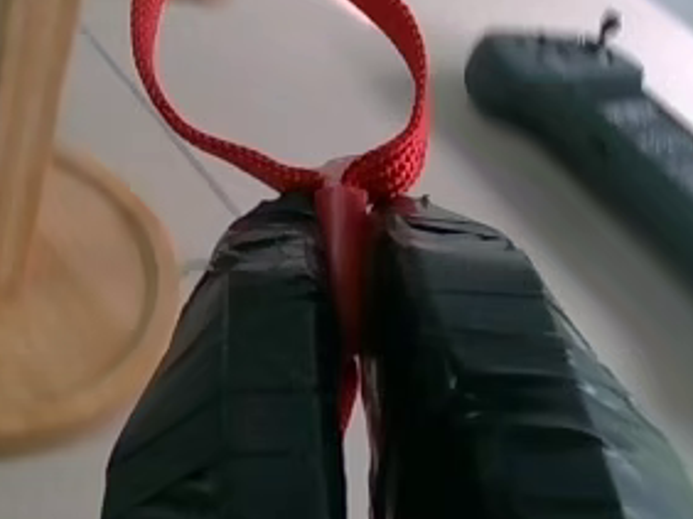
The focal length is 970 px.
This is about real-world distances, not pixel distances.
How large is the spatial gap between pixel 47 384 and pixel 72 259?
0.045 meters

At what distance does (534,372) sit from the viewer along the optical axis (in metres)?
0.068

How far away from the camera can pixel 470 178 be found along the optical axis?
42.8cm

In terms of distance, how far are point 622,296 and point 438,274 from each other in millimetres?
349

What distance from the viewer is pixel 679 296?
0.424 meters

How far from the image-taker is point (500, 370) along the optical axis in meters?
0.068

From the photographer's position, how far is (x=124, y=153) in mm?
354

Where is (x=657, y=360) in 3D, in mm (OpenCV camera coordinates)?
(117, 37, 391)

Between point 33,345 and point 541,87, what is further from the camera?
point 541,87

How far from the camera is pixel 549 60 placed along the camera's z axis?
1.538 ft

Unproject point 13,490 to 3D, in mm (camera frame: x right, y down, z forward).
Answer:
(-88, 61, 256)

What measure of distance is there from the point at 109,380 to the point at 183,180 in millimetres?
102

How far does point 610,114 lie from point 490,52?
6.3cm

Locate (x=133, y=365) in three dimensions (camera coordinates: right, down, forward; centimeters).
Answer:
(-6.2, 3.0, 28.1)

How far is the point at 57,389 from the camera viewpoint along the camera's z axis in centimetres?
26.7

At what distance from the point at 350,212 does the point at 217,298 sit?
21mm

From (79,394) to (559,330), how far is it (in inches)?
8.60

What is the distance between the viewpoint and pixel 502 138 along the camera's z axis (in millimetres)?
461

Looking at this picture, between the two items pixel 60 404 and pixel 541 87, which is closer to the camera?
pixel 60 404

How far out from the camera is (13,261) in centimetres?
27.9
